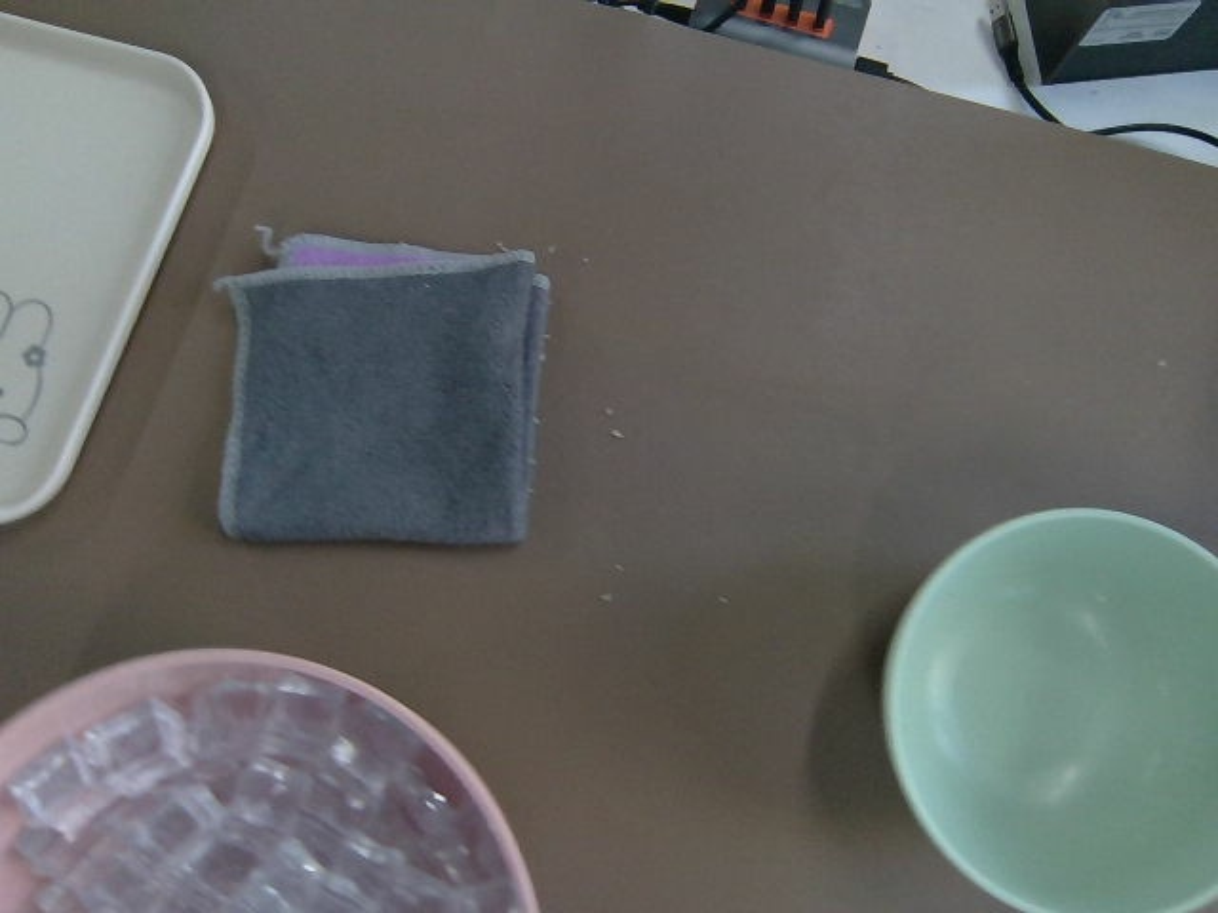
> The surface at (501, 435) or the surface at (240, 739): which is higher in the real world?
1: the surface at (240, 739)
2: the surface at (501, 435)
1
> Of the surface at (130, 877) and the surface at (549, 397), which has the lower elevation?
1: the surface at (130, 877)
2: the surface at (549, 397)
2
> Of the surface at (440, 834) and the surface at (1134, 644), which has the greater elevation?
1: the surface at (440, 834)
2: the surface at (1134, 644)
1
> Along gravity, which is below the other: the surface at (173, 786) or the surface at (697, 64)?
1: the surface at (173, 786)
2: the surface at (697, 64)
2
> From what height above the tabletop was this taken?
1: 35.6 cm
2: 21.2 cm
1
